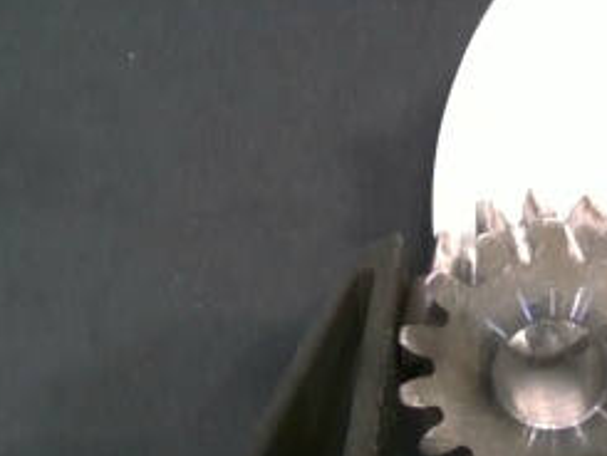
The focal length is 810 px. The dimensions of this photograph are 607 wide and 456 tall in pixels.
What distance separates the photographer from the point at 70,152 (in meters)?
0.186

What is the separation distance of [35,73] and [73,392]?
2.74 inches

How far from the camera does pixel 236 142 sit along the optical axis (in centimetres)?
17.5

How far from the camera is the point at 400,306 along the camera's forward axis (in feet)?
0.353

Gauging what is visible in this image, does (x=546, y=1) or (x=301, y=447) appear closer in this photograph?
(x=301, y=447)

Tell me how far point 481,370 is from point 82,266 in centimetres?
11.1

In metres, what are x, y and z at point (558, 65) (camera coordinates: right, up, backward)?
(0.047, 0.030, -0.145)

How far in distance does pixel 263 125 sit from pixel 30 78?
0.169 ft

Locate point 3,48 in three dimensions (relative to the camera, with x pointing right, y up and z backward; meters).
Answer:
(-0.061, 0.037, -0.188)

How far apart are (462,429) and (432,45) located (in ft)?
0.278

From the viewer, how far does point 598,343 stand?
0.100 metres

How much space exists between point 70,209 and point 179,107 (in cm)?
3.3

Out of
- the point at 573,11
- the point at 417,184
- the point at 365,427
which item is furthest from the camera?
the point at 417,184

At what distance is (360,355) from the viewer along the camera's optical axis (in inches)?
3.89

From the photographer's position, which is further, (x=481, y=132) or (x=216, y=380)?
(x=216, y=380)

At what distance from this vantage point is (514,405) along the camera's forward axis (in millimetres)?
103

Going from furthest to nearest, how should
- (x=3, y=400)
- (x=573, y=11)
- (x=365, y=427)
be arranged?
1. (x=3, y=400)
2. (x=573, y=11)
3. (x=365, y=427)

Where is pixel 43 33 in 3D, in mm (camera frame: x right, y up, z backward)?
(-52, 40, -185)

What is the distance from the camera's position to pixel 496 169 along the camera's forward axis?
151mm

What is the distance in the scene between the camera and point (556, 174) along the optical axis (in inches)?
5.81

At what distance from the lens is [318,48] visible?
16.8cm

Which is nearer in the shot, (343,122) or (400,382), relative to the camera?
(400,382)

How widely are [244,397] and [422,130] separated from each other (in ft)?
0.229
